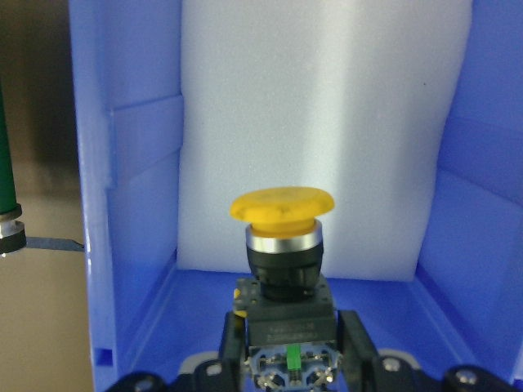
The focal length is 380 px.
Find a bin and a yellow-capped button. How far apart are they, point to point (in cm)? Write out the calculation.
Bin: pixel (157, 312), depth ≈ 23.1 cm
Yellow-capped button: pixel (279, 212), depth ≈ 14.1 cm
Difference in the image plane ≈ 9.5 cm
Depth difference = 23.1 - 14.1 = 9.0 cm
Straight-line distance = √(difference in the image plane² + depth difference²) = √(9.5² + 9.0²) = 13.1 cm
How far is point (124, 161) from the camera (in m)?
0.159
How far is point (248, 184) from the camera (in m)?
0.262
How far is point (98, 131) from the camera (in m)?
0.142
